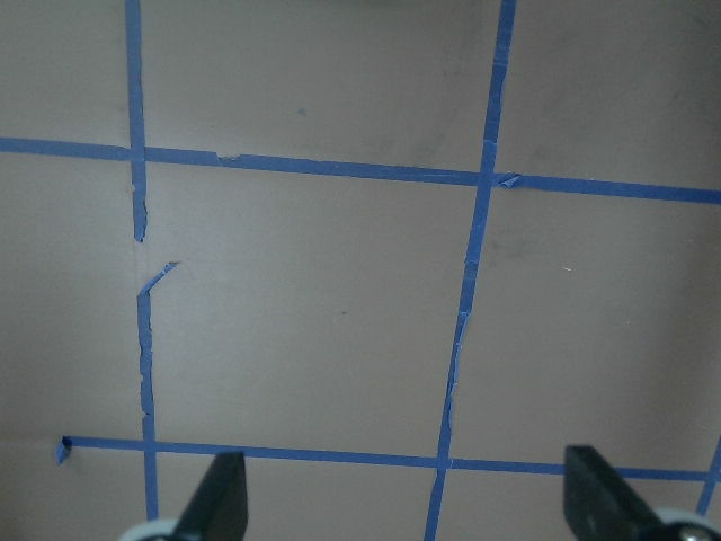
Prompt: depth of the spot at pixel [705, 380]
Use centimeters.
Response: Maybe 41.7 centimeters.

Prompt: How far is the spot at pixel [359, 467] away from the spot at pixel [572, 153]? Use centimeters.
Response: My estimate is 29.6 centimeters.

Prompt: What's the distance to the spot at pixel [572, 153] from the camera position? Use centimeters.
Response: 36.3 centimeters from the camera.

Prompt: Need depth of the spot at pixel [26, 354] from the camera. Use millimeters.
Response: 402 millimeters from the camera.

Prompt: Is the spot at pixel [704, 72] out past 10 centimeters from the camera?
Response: Yep.

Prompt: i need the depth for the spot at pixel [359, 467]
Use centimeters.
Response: Depth: 43.7 centimeters.

